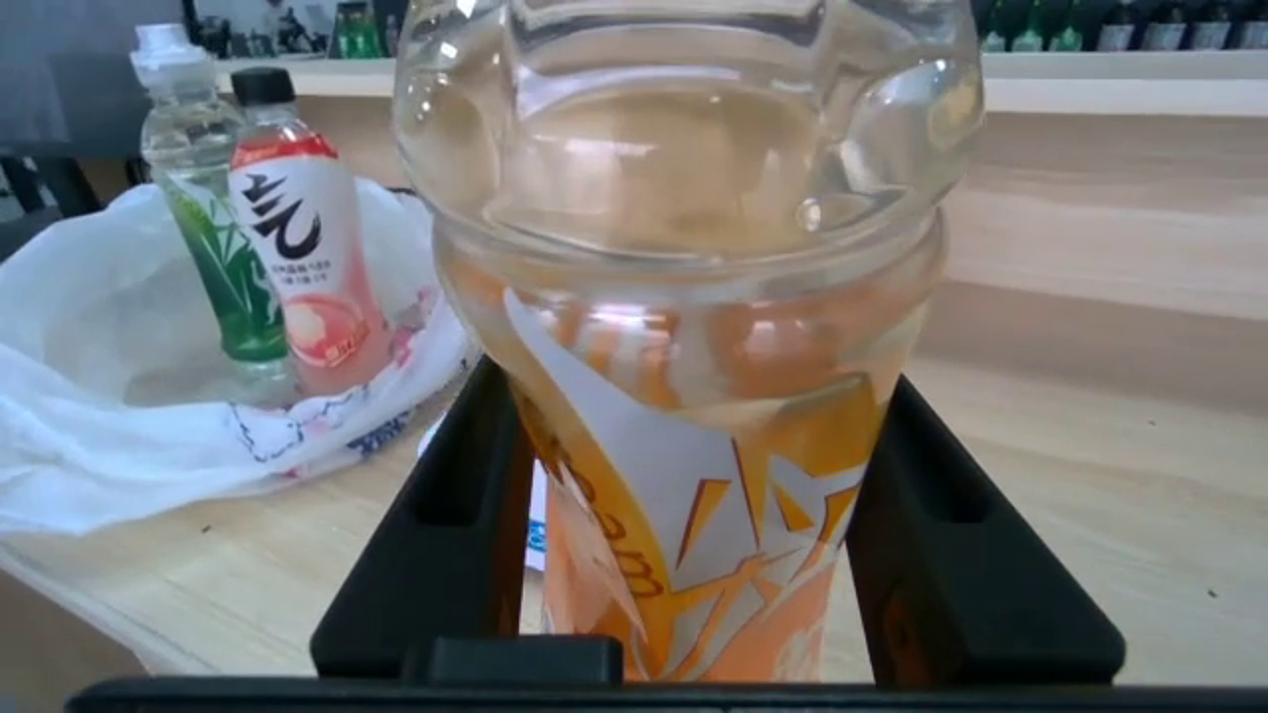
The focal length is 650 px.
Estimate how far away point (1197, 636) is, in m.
0.270
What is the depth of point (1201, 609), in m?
0.281
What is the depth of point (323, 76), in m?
0.627
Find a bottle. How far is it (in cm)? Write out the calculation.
Pixel: (292, 189)
Edge pixels: (254, 245), (358, 206)
Apparent size = √((358 - 254)² + (245 - 206)²) = 111 px
Real size ≈ 6.4 cm
Depth = focal length × real size / apparent size = 650 × 6.4 / 111 = 37.5 cm
